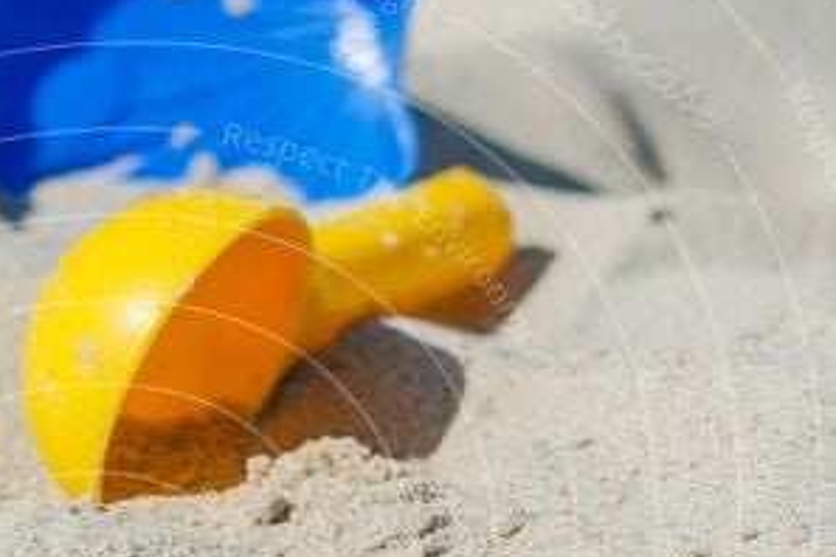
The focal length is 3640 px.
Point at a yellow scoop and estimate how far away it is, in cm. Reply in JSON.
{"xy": [232, 302], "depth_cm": 69.5}
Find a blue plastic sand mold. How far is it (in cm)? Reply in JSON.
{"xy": [175, 26], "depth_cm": 80.8}
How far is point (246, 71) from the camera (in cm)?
80.6
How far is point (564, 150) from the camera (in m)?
0.808
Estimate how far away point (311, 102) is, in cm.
80.1
